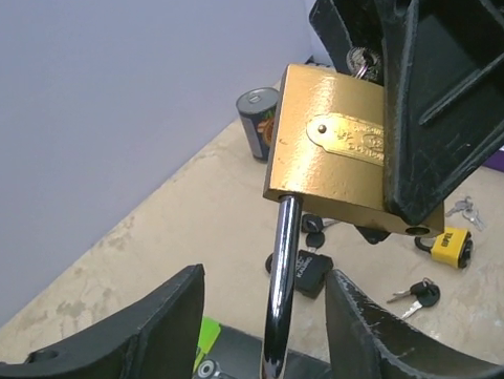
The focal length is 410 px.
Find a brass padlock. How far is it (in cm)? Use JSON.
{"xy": [327, 155], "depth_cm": 13.5}
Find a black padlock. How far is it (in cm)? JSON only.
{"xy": [313, 266], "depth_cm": 52.0}
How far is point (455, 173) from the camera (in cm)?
14.0
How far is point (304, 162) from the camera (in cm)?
13.2
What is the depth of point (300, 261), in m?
0.529
